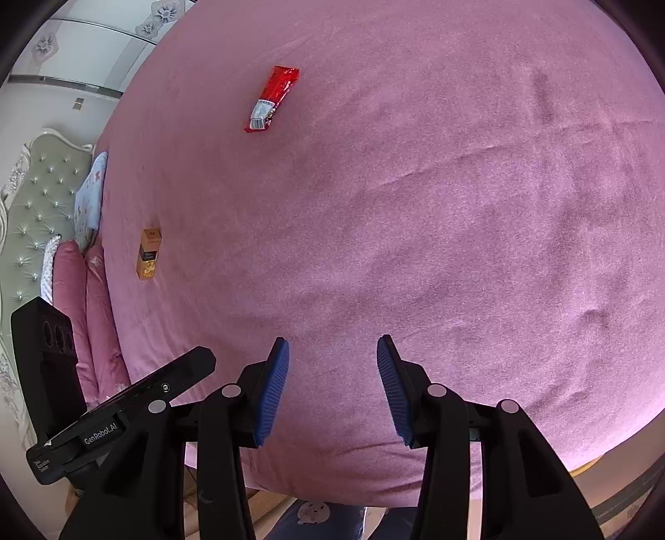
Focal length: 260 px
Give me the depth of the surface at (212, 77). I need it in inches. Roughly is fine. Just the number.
14
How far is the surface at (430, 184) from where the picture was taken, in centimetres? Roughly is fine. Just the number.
20
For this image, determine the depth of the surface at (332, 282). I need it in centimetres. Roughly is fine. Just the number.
25
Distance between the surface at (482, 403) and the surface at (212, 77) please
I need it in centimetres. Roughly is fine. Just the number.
66
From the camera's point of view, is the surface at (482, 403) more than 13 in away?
no
